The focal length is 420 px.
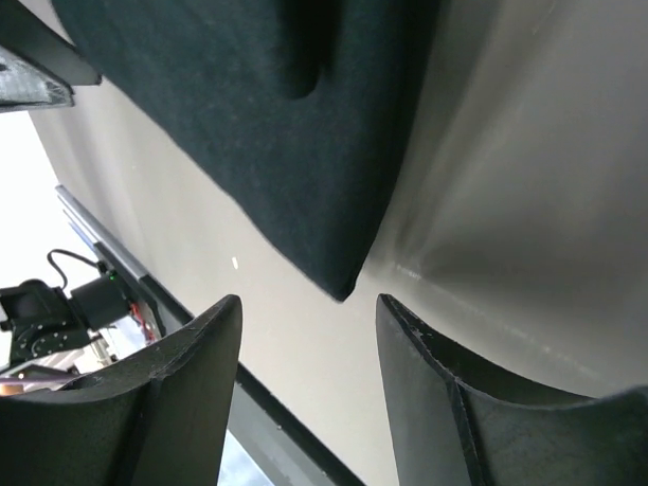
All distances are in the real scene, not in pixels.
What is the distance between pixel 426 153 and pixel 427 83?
0.02 meters

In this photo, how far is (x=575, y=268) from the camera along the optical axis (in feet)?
0.34

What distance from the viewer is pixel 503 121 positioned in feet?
0.33

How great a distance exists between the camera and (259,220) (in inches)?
6.73

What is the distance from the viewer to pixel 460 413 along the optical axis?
6.5 centimetres

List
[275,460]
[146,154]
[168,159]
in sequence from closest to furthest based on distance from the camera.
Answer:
[168,159]
[146,154]
[275,460]

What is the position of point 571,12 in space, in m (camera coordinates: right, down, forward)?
(0.049, -0.045, 0.082)

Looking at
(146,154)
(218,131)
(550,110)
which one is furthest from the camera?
(146,154)

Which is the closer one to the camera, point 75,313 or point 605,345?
point 605,345

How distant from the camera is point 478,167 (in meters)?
0.11

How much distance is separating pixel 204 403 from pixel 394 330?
53 mm

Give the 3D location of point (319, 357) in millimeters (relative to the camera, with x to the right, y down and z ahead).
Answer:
(-3, 65, 234)

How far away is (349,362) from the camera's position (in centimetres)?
21.1

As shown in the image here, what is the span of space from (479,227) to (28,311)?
1.708 feet

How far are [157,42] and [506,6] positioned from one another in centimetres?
15.1

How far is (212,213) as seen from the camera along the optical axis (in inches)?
10.14

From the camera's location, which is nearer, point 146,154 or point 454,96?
point 454,96

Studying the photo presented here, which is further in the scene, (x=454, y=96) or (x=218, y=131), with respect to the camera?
(x=218, y=131)

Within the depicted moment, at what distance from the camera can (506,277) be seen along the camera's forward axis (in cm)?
12.0

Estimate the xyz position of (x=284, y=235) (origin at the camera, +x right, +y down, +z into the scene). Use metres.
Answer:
(-0.015, -0.003, 0.162)

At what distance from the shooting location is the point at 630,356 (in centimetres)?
10.3

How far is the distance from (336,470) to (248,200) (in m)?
0.22

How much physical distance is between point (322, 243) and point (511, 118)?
0.236 ft
